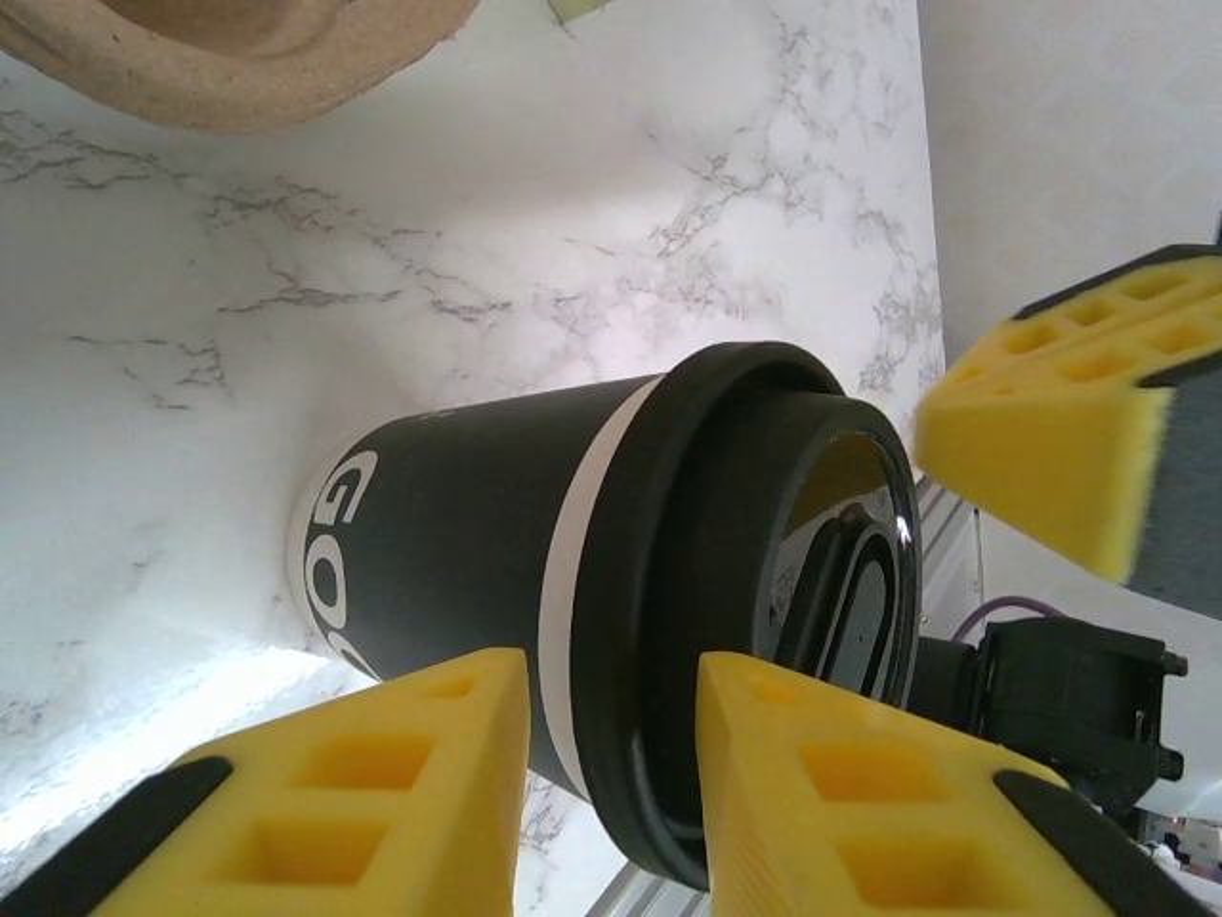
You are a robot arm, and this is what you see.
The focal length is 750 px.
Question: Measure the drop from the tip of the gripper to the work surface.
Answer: Approx. 0.107 m.

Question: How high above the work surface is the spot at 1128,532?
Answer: Approx. 0.156 m.

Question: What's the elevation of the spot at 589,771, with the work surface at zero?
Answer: Approx. 0.104 m.

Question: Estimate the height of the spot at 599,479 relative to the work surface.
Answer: Approx. 0.100 m.

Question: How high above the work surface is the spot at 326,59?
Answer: Approx. 0.054 m.

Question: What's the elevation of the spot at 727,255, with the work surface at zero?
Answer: Approx. 0.000 m.

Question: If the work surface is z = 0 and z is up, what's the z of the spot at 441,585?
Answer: Approx. 0.068 m.

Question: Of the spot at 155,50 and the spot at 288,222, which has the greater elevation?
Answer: The spot at 155,50.

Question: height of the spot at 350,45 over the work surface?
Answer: Approx. 0.053 m.

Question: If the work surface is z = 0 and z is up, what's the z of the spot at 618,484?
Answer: Approx. 0.104 m.

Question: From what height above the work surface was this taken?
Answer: Approx. 0.165 m.

